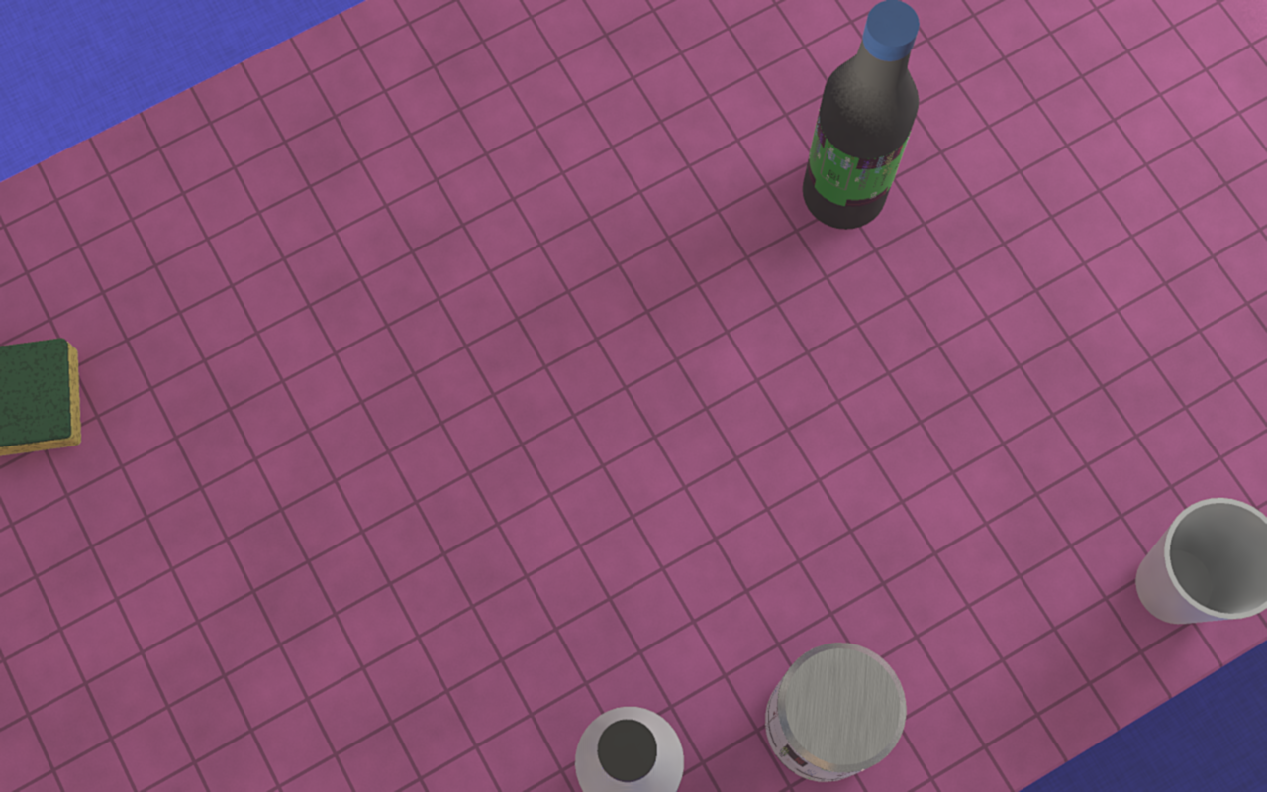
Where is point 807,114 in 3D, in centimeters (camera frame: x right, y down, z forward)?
(12.5, -20.3, 113.3)

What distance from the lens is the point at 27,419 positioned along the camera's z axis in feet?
3.435

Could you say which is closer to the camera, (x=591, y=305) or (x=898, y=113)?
(x=898, y=113)

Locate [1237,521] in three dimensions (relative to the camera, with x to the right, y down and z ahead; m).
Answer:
(0.372, 0.077, 0.968)

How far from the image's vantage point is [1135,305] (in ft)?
3.574

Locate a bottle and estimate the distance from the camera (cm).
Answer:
[630,753], 78.0 cm

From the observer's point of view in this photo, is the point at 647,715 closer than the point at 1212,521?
Yes

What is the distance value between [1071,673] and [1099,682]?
18 millimetres

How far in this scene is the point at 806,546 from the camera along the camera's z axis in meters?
1.043

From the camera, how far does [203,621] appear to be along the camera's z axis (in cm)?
103.3

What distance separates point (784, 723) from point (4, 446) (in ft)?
1.794

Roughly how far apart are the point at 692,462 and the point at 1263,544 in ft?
1.186

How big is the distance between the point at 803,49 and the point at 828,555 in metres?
0.374

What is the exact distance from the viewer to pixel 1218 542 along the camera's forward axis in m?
1.002

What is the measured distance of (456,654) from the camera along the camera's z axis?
40.34 inches

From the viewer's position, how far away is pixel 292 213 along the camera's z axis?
43.89 inches

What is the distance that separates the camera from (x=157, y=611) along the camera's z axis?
1.035 meters

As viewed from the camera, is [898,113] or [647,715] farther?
[898,113]
